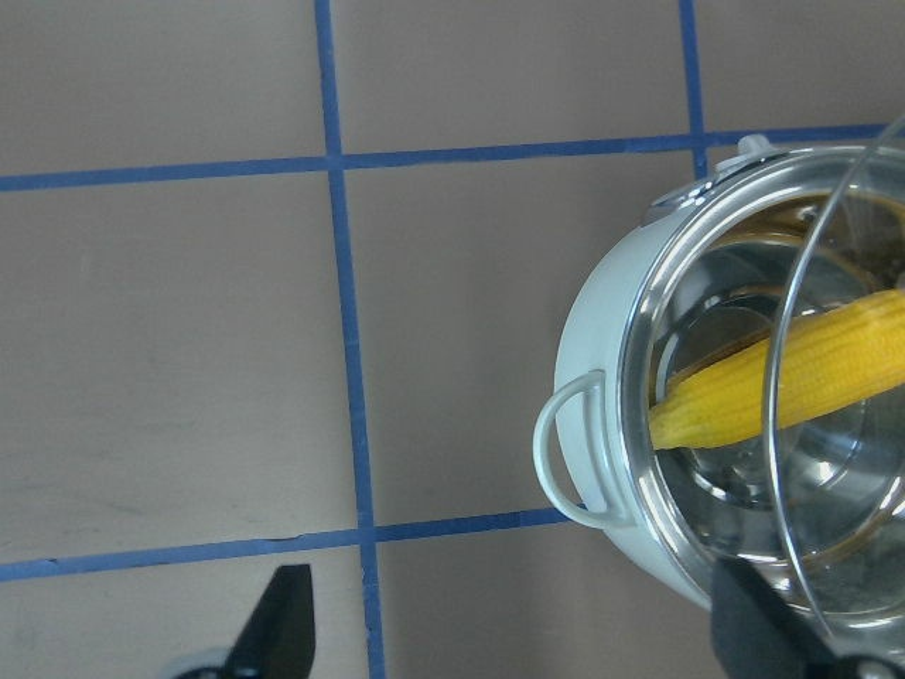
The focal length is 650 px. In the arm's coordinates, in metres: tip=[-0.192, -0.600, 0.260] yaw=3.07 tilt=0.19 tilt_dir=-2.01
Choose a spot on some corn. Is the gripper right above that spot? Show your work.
Corn: at (843, 357)
Spot straight below the gripper: (449, 459)
Offset right in the picture ≈ 0.202 m
Offset up in the picture ≈ 0.061 m
Picture right, in the arm's axes = (cos(yaw), sin(yaw)) = (cos(3.07), sin(3.07)) = (-0.997, 0.072)
Picture up, in the arm's axes = (-sin(yaw), cos(yaw)) = (-0.072, -0.997)
Move = offset right · picture right + offset up · picture up = 0.202 · (-0.997, 0.072) + 0.061 · (-0.072, -0.997) = (-0.206, -0.046) m
New position = tip + move = (-0.192, -0.600) + (-0.206, -0.046) = (-0.398, -0.646) m
Distance to move = √((-0.206)² + (-0.046)²) = 0.211 m
Lined up (within 0.02 m)? 0.211 ≥ 0.02, so no
